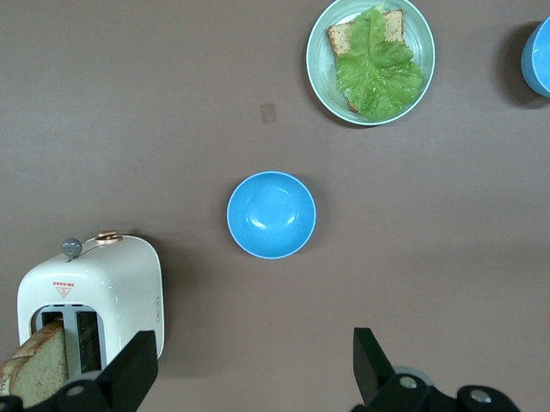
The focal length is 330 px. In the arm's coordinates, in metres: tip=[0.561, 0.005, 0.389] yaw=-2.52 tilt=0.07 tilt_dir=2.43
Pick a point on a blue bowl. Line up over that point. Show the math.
Blue bowl: pixel (271, 214)
Spot straight below the gripper: (267, 211)
Offset right in the image ≈ 0.007 m
Offset up in the image ≈ -0.005 m
Image right, in the arm's axes = (cos(yaw), sin(yaw)) = (cos(-2.52), sin(-2.52)) = (-0.813, -0.582)
Image up, in the arm's axes = (-sin(yaw), cos(yaw)) = (0.582, -0.813)
Move = offset right * image right + offset up * image up = 0.007 * (-0.813, -0.582) + (-0.005) * (0.582, -0.813) = (-0.009, 0.000) m
Target = tip + move = (0.561, 0.005) + (-0.009, 0.000) = (0.552, 0.005) m
Distance to move = sqrt((-0.009)^2 + 0.000^2) = 0.009 m
Lined up to begin with (within 0.02 m)? 0.009 < 0.02, so yes
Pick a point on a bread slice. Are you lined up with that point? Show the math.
Bread slice: pixel (35, 373)
Spot straight below the gripper: (267, 211)
Offset right in the image ≈ -0.265 m
Offset up in the image ≈ -0.150 m
Image right, in the arm's axes = (cos(yaw), sin(yaw)) = (cos(-2.52), sin(-2.52)) = (-0.813, -0.582)
Image up, in the arm's axes = (-sin(yaw), cos(yaw)) = (0.582, -0.813)
Move = offset right * image right + offset up * image up = -0.265 * (-0.813, -0.582) + (-0.150) * (0.582, -0.813) = (0.128, 0.276) m
Target = tip + move = (0.561, 0.005) + (0.128, 0.276) = (0.689, 0.281) m
Distance to move = sqrt(0.128^2 + 0.276^2) = 0.304 m
Lined up (within 0.02 m)? 0.304 >= 0.02, so no
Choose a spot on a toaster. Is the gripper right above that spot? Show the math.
Toaster: pixel (101, 287)
Spot straight below the gripper: (267, 211)
Offset right in the image ≈ -0.204 m
Offset up in the image ≈ -0.067 m
Image right, in the arm's axes = (cos(yaw), sin(yaw)) = (cos(-2.52), sin(-2.52)) = (-0.813, -0.582)
Image up, in the arm's axes = (-sin(yaw), cos(yaw)) = (0.582, -0.813)
Move = offset right * image right + offset up * image up = -0.204 * (-0.813, -0.582) + (-0.067) * (0.582, -0.813) = (0.127, 0.173) m
Target = tip + move = (0.561, 0.005) + (0.127, 0.173) = (0.688, 0.178) m
Distance to move = sqrt(0.127^2 + 0.173^2) = 0.215 m
Lined up (within 0.02 m)? 0.215 >= 0.02, so no
